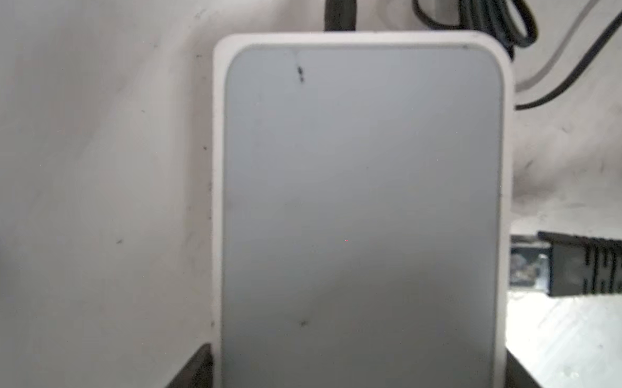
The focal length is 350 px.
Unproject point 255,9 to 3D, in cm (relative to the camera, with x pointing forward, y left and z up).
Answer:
(11.4, 1.8, 5.7)

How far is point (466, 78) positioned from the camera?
2.86 inches

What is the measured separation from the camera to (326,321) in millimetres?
87

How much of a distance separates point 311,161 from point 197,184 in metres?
0.05

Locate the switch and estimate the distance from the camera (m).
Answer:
[361, 231], 0.082 m

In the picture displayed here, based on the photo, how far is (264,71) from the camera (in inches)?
3.28

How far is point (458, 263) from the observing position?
78 mm

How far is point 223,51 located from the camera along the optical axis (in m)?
0.09

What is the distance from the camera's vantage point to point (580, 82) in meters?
0.10

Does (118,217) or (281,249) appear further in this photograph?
(118,217)

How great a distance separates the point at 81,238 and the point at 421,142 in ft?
0.37

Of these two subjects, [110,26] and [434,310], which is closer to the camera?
[434,310]

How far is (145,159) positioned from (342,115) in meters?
0.07

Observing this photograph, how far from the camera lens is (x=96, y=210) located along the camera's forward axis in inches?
4.93

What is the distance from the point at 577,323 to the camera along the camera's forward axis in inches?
4.33

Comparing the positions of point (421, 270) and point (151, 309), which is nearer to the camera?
point (421, 270)

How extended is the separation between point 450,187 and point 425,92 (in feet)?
0.07

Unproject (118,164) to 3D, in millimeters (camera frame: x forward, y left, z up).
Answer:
(123, 62, 10)
